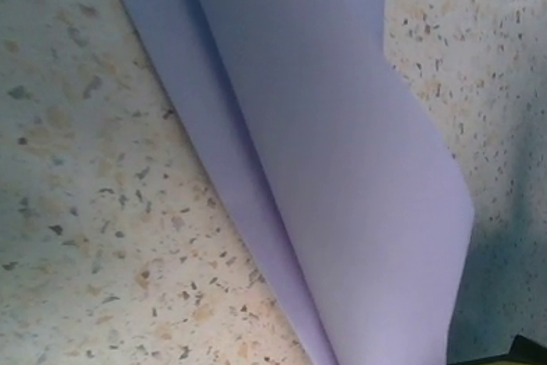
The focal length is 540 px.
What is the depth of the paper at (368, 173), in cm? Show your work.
Actual span ≈ 5.7 cm
Opposite edges: (244, 236), (440, 138)
Span in pixels = √((440 − 244)² + (236 − 138)²) = 219 px
Depth = focal length × actual span ÷ span in pixels = 540 × 5.7 ÷ 219 = 14.1 cm
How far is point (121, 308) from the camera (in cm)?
12.5
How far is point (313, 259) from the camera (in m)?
0.145
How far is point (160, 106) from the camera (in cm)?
11.8
